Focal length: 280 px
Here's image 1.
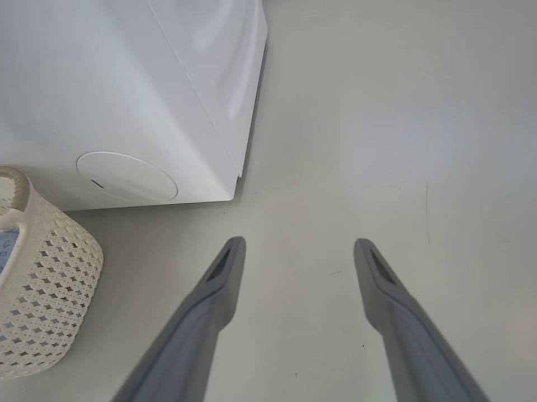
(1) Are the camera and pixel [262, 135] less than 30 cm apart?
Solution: no
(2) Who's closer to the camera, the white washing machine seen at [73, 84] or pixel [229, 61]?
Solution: the white washing machine seen at [73, 84]
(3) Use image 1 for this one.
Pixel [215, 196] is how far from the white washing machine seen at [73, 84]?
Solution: ~17.2 cm
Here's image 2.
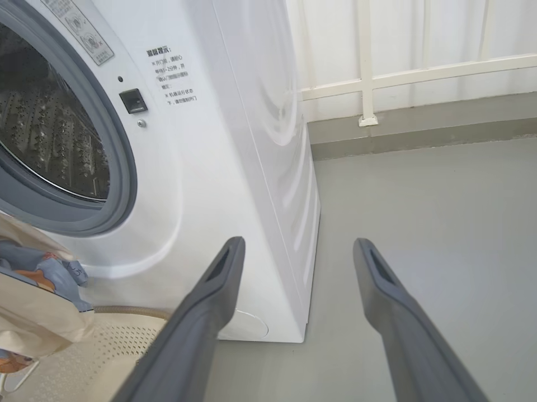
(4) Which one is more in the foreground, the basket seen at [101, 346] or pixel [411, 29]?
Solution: the basket seen at [101, 346]
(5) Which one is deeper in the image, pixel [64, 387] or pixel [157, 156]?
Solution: pixel [64, 387]
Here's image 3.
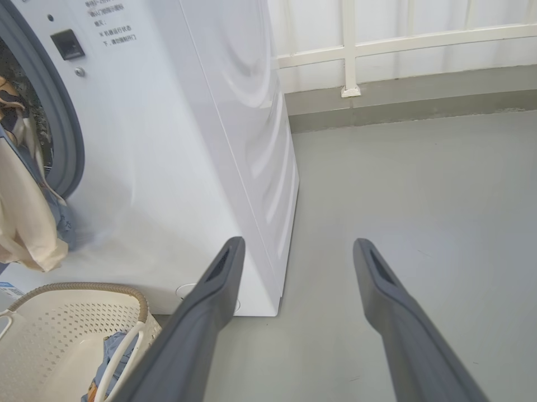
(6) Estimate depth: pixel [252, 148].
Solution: ~39.2 cm
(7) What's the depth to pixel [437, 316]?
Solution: ~42.2 cm
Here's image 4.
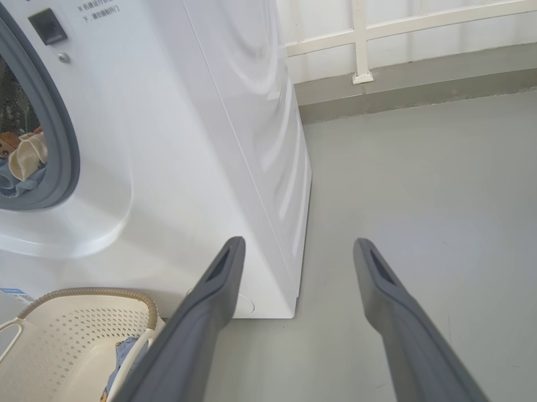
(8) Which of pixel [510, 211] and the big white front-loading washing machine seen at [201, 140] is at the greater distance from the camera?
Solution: pixel [510, 211]
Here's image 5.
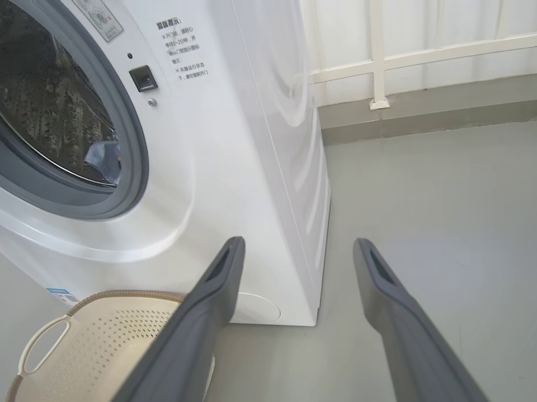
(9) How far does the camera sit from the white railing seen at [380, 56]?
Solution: ~87.3 cm
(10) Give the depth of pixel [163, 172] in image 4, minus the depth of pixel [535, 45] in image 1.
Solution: -10.6 cm
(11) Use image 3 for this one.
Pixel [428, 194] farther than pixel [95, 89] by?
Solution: ~36.7 cm
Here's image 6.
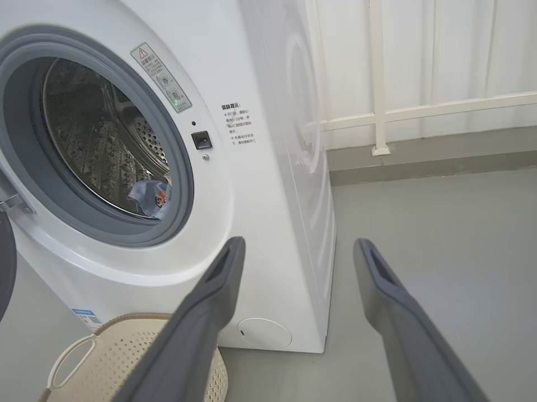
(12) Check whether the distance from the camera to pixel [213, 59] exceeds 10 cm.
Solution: yes
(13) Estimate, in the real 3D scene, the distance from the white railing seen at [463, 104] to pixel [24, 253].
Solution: ~133.0 cm
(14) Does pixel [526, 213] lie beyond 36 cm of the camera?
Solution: yes
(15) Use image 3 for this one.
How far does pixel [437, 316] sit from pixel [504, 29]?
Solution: ~95.4 cm
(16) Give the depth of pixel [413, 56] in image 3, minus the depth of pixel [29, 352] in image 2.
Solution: 63.0 cm
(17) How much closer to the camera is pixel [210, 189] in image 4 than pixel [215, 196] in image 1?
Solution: 6.6 cm
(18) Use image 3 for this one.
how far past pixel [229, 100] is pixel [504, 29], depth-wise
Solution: ~46.6 cm
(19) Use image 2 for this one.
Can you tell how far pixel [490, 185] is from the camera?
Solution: ~68.9 cm
